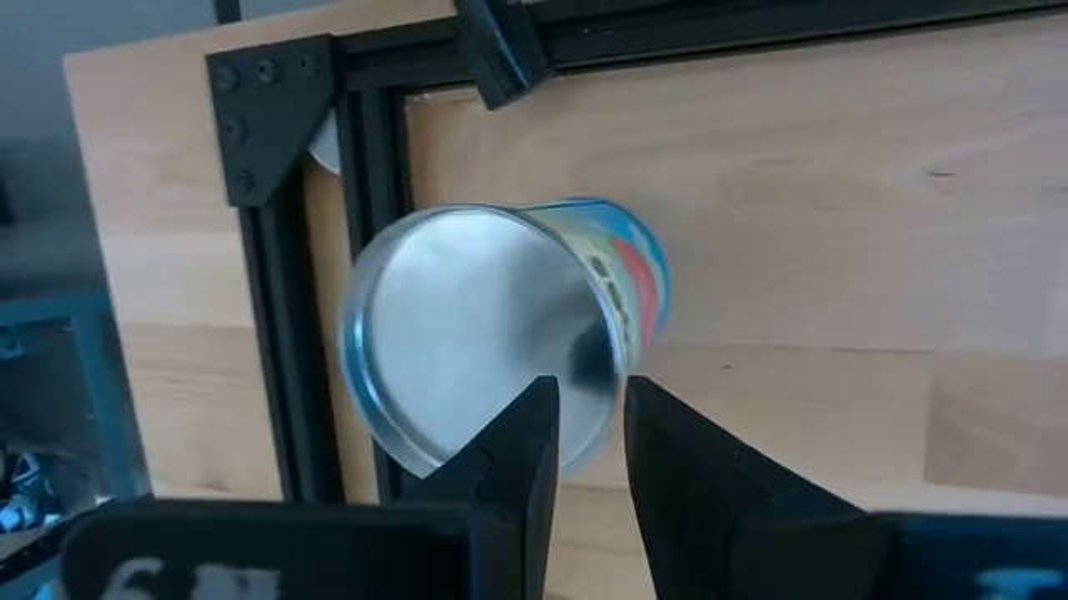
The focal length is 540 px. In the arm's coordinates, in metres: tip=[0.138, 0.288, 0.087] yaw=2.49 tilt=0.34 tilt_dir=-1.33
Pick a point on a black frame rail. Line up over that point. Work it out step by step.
Black frame rail: at (494, 49)
Where the gripper would land: (596, 385)
Gap right in the image ≈ -0.045 m
Gap up in the image ≈ 0.094 m
Image right, in the arm's axes = (cos(yaw), sin(yaw)) = (cos(2.49), sin(2.49)) = (-0.795, 0.606)
Image up, in the arm's axes = (-sin(yaw), cos(yaw)) = (-0.606, -0.795)
Move = gap right × image right + gap up × image up = -0.045 × (-0.795, 0.606) + 0.094 × (-0.606, -0.795) = (-0.021, -0.102) m
New position = tip + move = (0.138, 0.288) + (-0.021, -0.102) = (0.117, 0.186) m
Distance to move = √((-0.021)² + (-0.102)²) = 0.104 m
Lined up to begin with (within 0.02 m)? 0.104 ≥ 0.02, so no
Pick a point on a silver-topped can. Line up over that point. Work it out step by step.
Silver-topped can: at (503, 294)
Where the gripper would land: (596, 385)
Gap right in the image ≈ -0.021 m
Gap up in the image ≈ 0.021 m
Image right, in the arm's axes = (cos(yaw), sin(yaw)) = (cos(2.49), sin(2.49)) = (-0.795, 0.606)
Image up, in the arm's axes = (-sin(yaw), cos(yaw)) = (-0.606, -0.795)
Move = gap right × image right + gap up × image up = -0.021 × (-0.795, 0.606) + 0.021 × (-0.606, -0.795) = (0.004, -0.029) m
New position = tip + move = (0.138, 0.288) + (0.004, -0.029) = (0.142, 0.259) m
Distance to move = √(0.004² + (-0.029)²) = 0.029 m
Lined up to begin with (within 0.02 m)? 0.029 ≥ 0.02, so no
